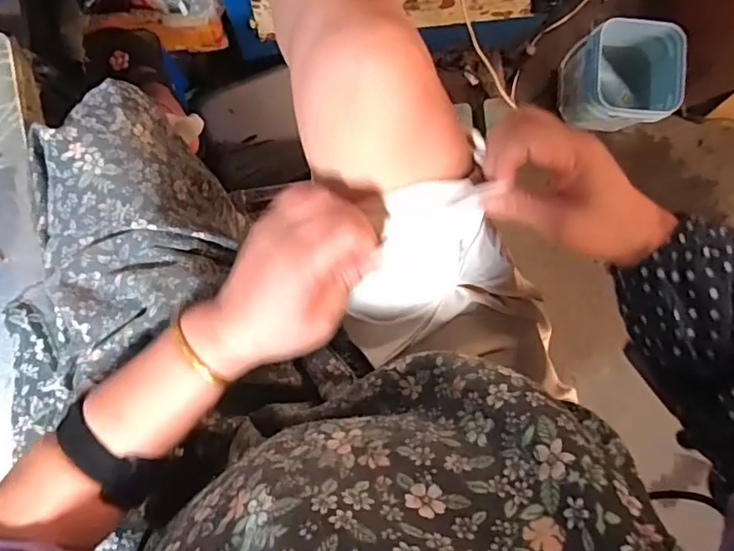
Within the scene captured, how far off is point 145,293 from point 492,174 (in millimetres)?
289

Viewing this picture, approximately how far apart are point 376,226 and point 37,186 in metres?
0.346

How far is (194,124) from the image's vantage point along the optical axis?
0.774 meters

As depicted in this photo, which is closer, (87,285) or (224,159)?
(87,285)

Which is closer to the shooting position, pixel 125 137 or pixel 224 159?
pixel 125 137

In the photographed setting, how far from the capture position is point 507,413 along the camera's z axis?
0.310 metres

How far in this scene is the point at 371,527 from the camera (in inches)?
10.01

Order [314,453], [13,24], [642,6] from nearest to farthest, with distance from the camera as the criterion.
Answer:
[314,453]
[13,24]
[642,6]

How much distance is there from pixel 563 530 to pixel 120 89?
0.555 m

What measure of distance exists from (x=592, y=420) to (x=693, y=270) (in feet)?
0.401

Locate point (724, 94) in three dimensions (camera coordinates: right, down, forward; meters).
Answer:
(0.802, -0.406, 1.220)

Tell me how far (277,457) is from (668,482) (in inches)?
30.13

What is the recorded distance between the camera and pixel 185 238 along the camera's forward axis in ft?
1.618

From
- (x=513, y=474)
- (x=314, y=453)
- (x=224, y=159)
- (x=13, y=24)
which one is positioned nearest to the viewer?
(x=513, y=474)

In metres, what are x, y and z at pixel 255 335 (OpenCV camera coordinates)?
(-0.071, 0.038, 0.353)

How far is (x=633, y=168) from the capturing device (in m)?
1.441

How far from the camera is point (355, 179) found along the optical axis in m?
0.381

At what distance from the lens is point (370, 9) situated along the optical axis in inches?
14.82

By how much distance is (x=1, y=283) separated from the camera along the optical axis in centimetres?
52.2

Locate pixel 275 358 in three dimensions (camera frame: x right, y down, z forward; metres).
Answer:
(-0.059, 0.054, 0.359)

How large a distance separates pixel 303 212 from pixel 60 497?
23.2 cm

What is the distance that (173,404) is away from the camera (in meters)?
0.359
